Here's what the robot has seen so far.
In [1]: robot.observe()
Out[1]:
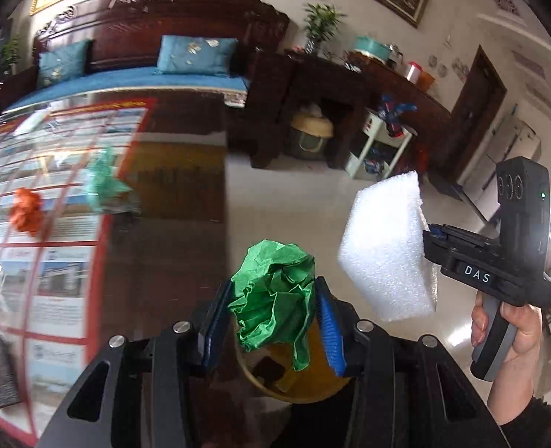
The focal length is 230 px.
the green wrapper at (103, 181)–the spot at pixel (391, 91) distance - 1866 millimetres
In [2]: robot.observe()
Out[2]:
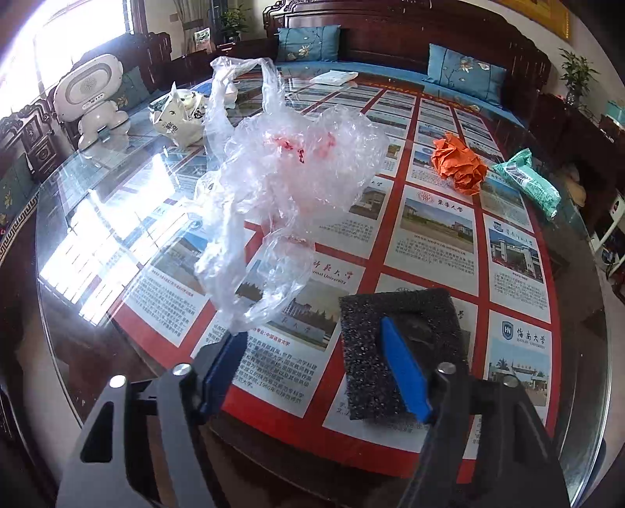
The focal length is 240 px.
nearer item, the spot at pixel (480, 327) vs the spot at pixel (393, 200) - the spot at pixel (480, 327)
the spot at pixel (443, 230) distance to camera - 172 millimetres
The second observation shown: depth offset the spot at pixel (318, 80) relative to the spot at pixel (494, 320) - 335 millimetres
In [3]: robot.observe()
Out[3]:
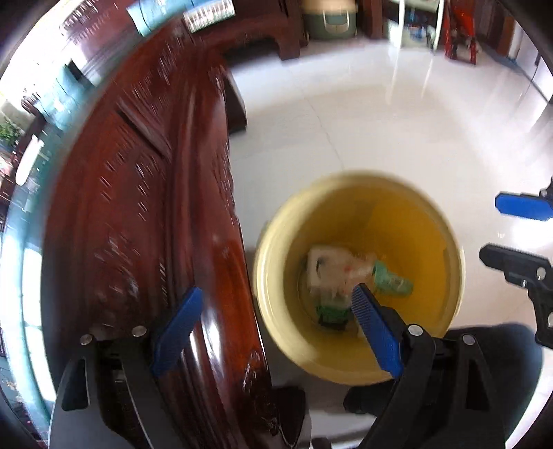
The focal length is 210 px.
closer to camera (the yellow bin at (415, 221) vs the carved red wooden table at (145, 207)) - the carved red wooden table
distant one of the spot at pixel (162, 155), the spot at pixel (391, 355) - the spot at pixel (162, 155)
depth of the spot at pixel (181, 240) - 178 millimetres
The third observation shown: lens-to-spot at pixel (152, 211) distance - 162 millimetres
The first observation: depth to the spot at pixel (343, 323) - 78 millimetres
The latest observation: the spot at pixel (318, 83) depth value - 716 millimetres
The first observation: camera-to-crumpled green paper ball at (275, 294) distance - 104 millimetres
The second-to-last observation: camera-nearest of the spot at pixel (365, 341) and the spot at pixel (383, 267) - the spot at pixel (365, 341)
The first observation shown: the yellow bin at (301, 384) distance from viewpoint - 515 millimetres
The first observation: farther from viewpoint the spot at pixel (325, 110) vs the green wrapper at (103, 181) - the spot at pixel (325, 110)
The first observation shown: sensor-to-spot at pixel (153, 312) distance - 158 millimetres
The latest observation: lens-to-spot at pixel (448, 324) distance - 189 millimetres
